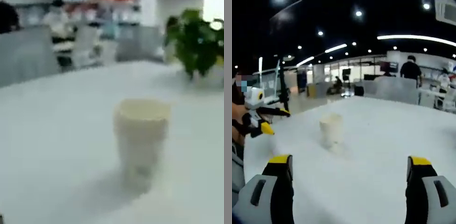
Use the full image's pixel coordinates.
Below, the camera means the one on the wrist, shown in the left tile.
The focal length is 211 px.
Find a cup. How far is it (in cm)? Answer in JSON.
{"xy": [141, 143], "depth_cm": 24.9}
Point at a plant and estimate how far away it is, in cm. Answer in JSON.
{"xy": [207, 44], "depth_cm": 64.5}
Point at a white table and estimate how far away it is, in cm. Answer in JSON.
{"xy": [28, 180], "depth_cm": 30.7}
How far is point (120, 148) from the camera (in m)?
0.275
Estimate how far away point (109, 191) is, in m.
0.291
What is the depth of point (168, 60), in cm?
126.4
